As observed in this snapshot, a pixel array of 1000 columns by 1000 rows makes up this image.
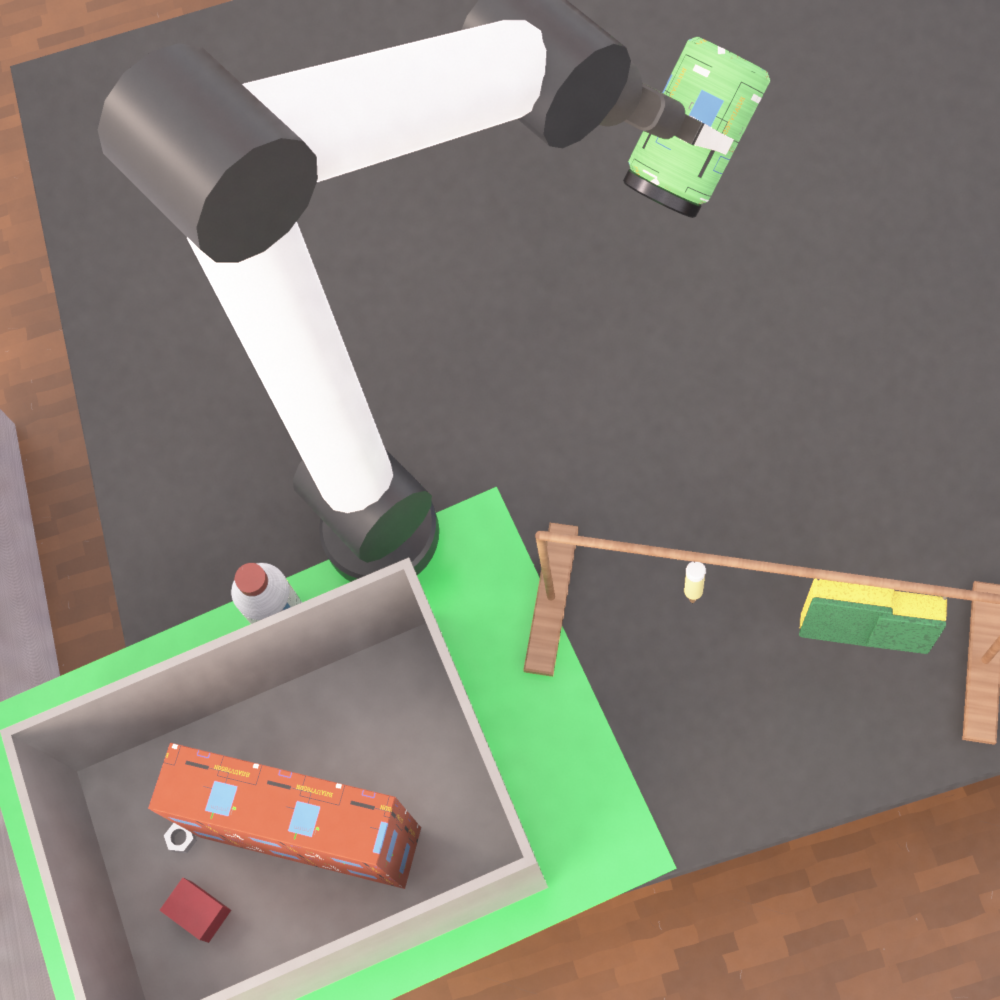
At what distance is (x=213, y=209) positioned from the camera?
0.864 metres

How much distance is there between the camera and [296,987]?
1303 millimetres

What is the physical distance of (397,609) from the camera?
55.99 inches

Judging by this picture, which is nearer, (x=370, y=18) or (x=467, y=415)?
(x=467, y=415)

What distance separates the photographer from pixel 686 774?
1413 millimetres

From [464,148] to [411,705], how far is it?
66.8 centimetres

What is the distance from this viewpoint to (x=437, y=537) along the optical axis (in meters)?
1.513

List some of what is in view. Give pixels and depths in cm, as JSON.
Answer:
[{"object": "jar", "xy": [711, 100], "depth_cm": 133.0}]

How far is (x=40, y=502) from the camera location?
8.315 ft

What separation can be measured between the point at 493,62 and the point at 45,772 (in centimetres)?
77.7

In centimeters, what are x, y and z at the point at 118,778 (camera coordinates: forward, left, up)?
(145.8, 38.3, -27.9)

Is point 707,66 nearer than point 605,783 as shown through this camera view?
Yes

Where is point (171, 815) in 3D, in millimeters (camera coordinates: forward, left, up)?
(1282, 290, -278)

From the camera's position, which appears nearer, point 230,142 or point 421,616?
point 230,142

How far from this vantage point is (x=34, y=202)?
9.094 ft

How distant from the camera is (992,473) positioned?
150.0 cm

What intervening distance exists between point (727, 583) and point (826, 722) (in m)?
0.170

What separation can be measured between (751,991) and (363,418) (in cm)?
128.9
